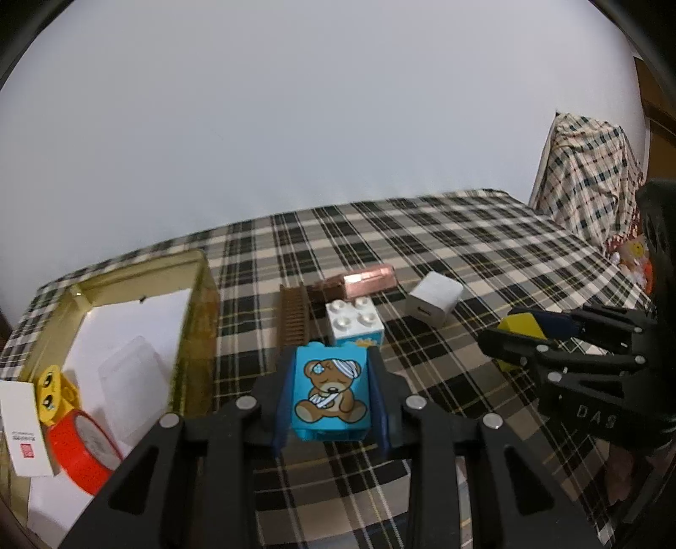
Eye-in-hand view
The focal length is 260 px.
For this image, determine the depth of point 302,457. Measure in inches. About 4.8 inches
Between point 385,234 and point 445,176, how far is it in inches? About 10.0 inches
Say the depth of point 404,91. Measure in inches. About 12.8 inches
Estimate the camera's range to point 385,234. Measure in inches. About 12.9 inches
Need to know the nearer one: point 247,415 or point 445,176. Point 247,415
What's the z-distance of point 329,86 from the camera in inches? About 11.8 inches
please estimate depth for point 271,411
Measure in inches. About 2.9 inches
